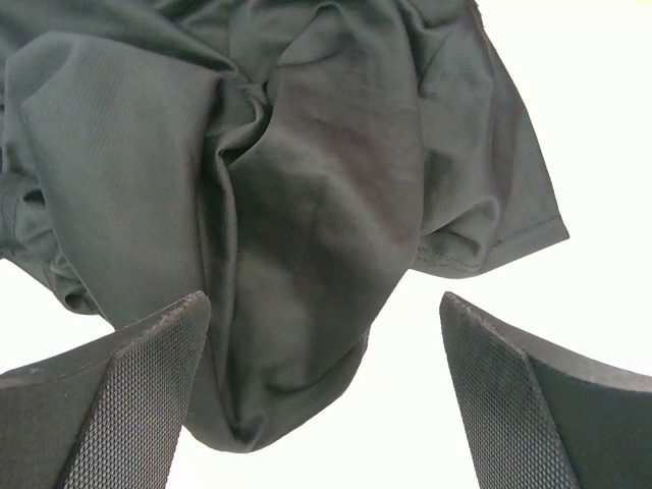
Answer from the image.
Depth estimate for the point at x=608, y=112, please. about 25.0cm
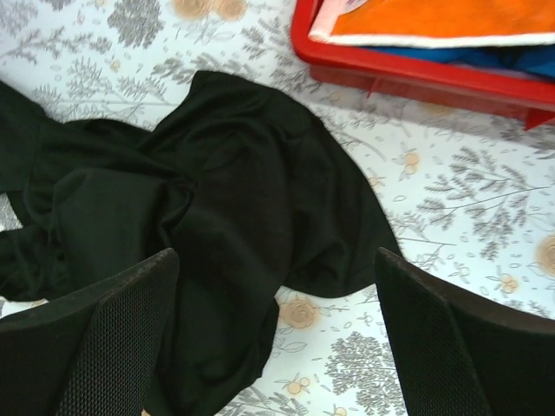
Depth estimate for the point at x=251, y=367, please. about 26.6cm
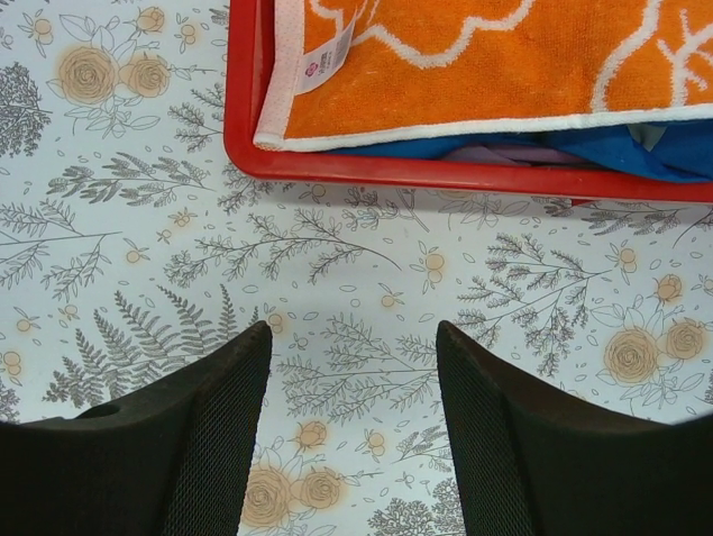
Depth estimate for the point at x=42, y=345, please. about 29.8cm
